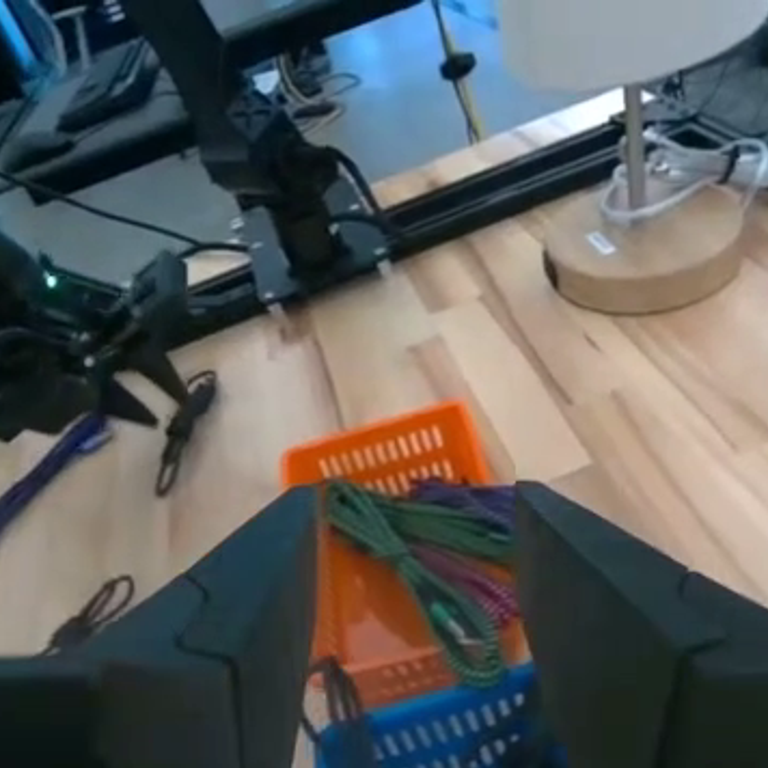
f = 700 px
If the white lamp shade were pushed sideways toward the image's nearest edge, would it go right or left?
A) right
B) left
A) right
If the white lamp shade were pushed directly away from the centre of the photo, which way would it move in the image, right or left?
A) left
B) right
B) right
